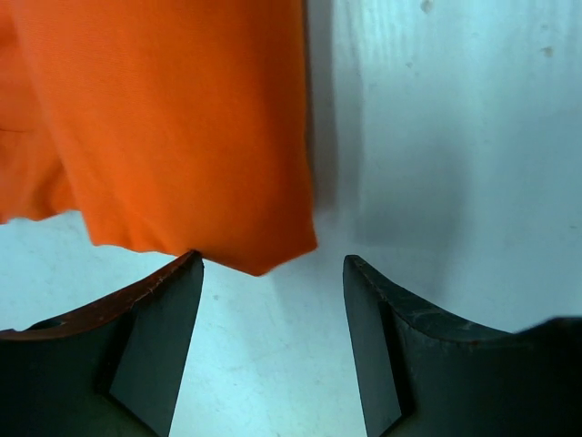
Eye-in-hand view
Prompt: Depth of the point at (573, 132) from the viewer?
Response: 10.9 cm

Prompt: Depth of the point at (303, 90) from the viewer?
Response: 12.4 cm

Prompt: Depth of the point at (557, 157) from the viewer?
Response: 11.4 cm

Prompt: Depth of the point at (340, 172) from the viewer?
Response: 14.6 cm

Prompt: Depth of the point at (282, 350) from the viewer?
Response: 21.4 cm

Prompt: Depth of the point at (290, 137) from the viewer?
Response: 12.3 cm

